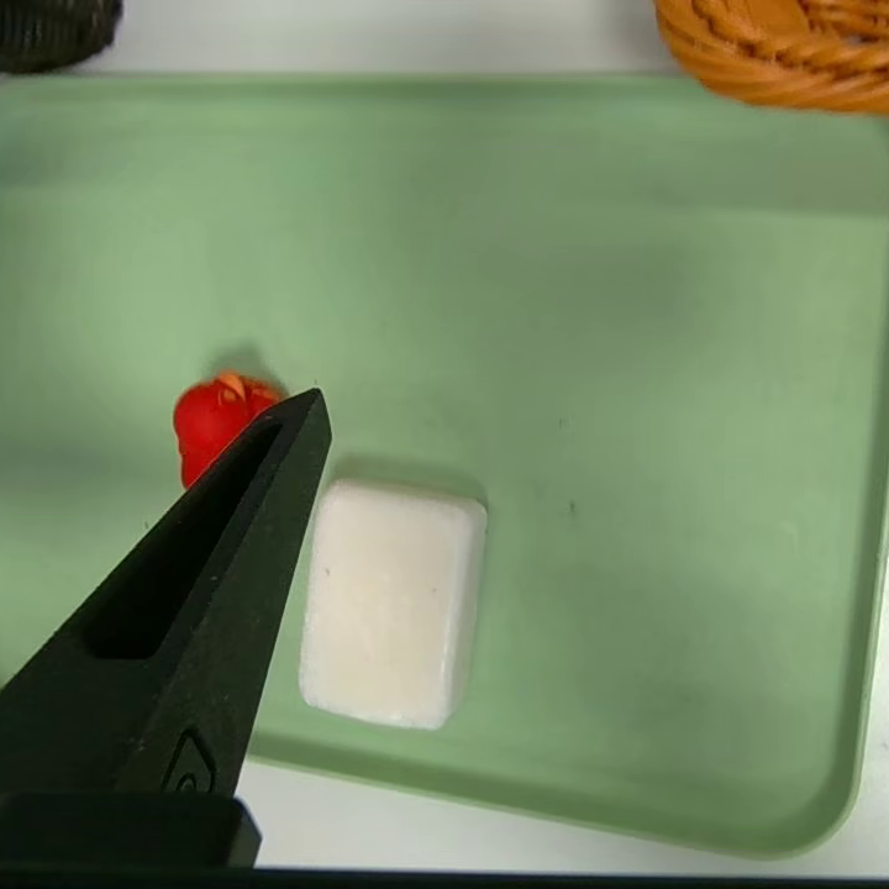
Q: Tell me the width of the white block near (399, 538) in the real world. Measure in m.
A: About 0.060 m
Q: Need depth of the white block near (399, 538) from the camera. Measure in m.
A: About 0.286 m
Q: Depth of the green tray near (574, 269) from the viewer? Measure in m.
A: About 0.300 m
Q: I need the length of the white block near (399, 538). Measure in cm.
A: About 8.5 cm
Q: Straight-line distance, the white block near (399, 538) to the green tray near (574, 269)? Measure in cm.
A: About 11.8 cm
